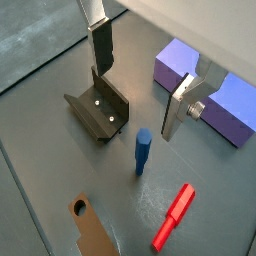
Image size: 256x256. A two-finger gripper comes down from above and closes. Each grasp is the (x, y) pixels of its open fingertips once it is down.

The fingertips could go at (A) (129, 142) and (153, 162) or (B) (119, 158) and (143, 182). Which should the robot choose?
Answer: A

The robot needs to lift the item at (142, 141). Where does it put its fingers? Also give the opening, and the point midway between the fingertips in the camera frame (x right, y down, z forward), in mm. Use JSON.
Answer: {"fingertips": [[129, 146], [156, 153]], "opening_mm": 44, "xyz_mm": [28, 26, 250]}

